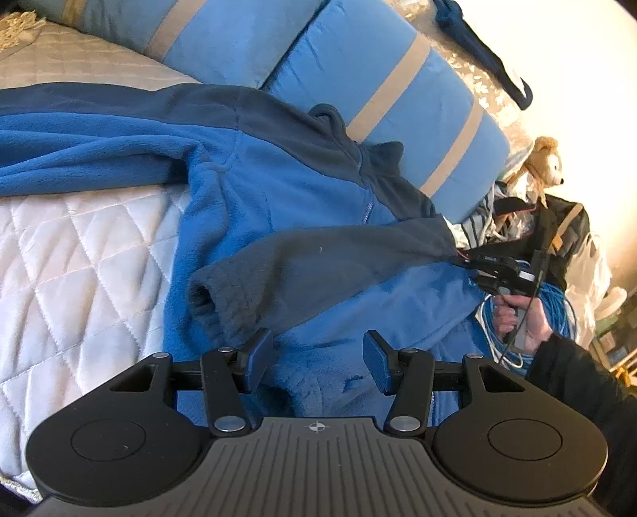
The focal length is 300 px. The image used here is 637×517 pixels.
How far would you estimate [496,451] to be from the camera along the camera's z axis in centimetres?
4.5

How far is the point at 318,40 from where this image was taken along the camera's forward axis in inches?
15.35

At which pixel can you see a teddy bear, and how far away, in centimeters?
[546, 158], 75.4 centimeters

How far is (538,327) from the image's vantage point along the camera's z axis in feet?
1.198

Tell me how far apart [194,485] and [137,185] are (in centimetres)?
22.1

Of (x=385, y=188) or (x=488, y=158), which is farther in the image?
(x=488, y=158)

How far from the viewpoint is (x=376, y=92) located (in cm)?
45.5

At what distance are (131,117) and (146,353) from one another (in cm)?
20.8

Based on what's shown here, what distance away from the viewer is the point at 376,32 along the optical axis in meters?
0.397

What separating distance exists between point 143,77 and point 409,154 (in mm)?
485

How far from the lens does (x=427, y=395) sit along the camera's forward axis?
0.235ft

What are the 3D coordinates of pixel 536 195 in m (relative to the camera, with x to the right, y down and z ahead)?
(0.648, -0.215, 0.675)

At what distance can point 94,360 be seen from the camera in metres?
0.119

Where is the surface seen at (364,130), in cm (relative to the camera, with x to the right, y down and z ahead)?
(9.1, -25.0, 49.1)

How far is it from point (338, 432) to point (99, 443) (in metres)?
0.054

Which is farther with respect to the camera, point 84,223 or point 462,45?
point 462,45

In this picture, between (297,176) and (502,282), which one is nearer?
(297,176)

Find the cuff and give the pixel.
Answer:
(207, 298)

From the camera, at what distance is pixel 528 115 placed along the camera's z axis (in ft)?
2.321
